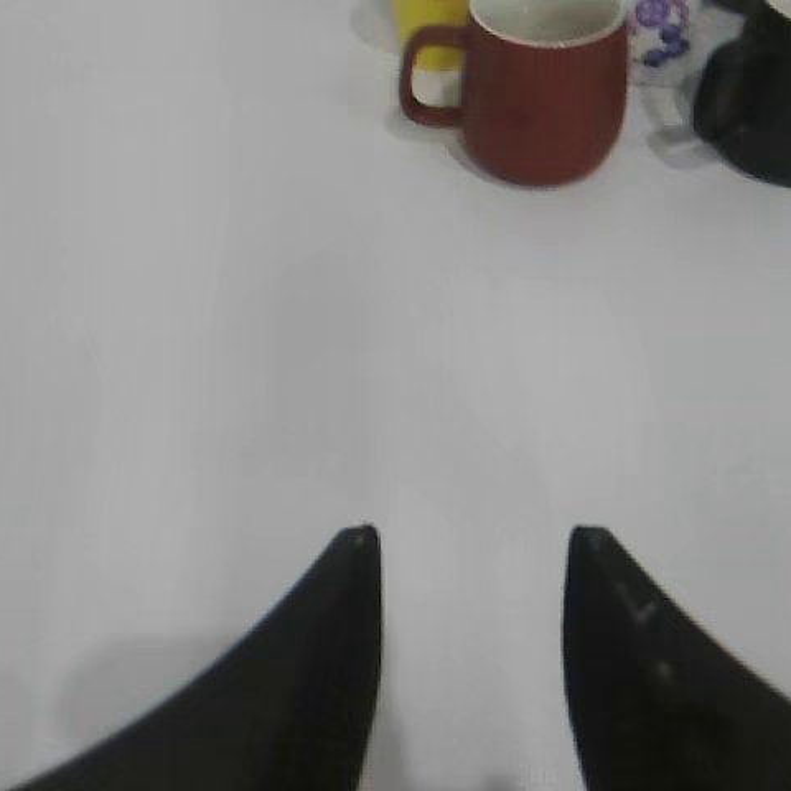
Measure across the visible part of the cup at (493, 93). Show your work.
Physical size ≈ 12.3 cm
Edge pixels: (399, 93), (627, 93)
Size in pixels = 627 − 399 = 228 px
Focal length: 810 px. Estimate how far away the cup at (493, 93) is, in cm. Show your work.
Distance = focal length × physical size / size in pixels = 810 × 12.3 / 228 = 43.7 cm
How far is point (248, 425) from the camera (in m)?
0.344
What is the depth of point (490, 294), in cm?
38.7
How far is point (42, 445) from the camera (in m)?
0.340
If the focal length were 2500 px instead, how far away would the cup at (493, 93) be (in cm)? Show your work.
Distance = focal length × physical size / size in pixels = 2500 × 12.3 / 228 = 134.9 cm
